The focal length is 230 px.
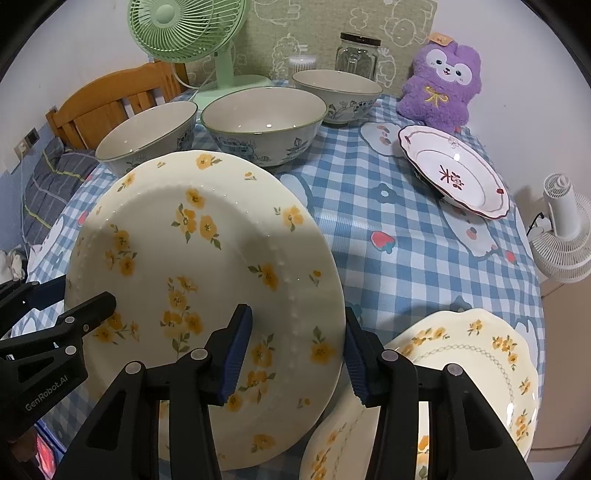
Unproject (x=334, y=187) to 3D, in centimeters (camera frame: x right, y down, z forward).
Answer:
(4.2, -6.8, 22.4)

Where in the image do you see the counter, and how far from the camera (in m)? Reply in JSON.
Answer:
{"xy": [388, 258], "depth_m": 0.183}

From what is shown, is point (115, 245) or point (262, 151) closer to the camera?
point (115, 245)

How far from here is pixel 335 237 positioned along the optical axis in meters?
0.193

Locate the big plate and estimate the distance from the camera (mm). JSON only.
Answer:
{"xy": [207, 266], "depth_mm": 136}

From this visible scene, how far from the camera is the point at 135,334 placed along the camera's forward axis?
0.126 metres

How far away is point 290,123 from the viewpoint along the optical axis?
231 millimetres

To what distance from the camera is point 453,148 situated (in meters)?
0.258

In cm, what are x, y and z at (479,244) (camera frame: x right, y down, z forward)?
(21.0, -1.1, 19.4)

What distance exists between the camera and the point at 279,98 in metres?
0.224

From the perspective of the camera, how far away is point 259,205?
0.115 m

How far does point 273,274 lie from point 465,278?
0.609 feet

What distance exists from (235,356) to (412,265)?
6.43 inches

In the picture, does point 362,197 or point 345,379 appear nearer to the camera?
point 345,379

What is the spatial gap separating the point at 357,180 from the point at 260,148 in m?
0.110

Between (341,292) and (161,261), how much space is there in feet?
0.392

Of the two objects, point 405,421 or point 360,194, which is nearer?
point 405,421

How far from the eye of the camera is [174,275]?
139mm

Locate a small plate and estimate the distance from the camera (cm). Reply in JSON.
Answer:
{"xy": [454, 171], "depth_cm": 24.9}

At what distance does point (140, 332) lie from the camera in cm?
12.7
